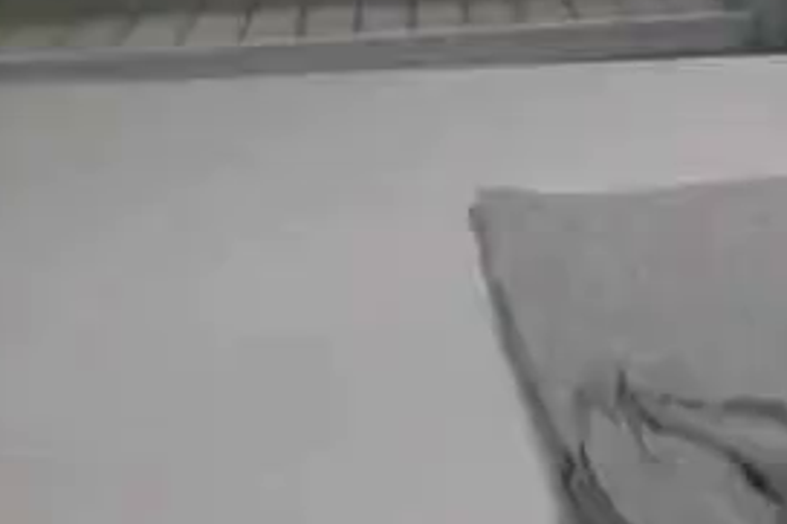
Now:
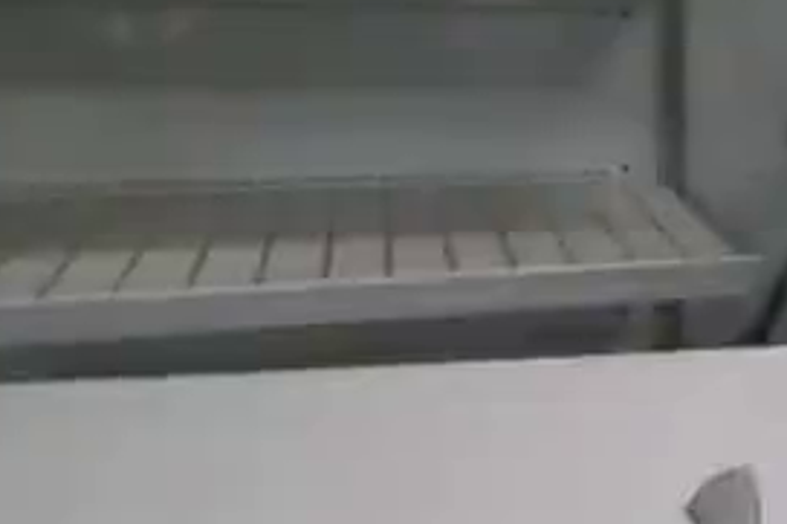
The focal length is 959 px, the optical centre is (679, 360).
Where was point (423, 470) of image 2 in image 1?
[432, 126]
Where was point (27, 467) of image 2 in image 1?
[134, 124]
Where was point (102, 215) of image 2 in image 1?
out of view
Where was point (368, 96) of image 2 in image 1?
out of view
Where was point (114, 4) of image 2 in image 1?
out of view
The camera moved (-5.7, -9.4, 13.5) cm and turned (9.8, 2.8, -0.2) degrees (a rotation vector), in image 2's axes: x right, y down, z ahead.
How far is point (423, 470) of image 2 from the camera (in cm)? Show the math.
In image 1: (432, 126)
Lens distortion: small
Corrected for the turn = (432, 126) rotated by (-9.8, -2.8, 0.2) degrees = (389, 292)
Shift in y = 292 − 470 = -178 px
Pixels from centre = 292 − 360 = -68 px
Depth = (focal length × move down − pixels from centre × move ahead) ÷ shift = (959 × (-9.4) − (-68) × 13.5) ÷ (-178) = (-9014.6 − (-918)) ÷ (-178) = -8096.6 ÷ (-178) = 45.5 cm
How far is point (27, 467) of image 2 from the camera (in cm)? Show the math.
In image 1: (134, 124)
Lens distortion: too large to triangulate
Estimated depth ≈ 43.1 cm
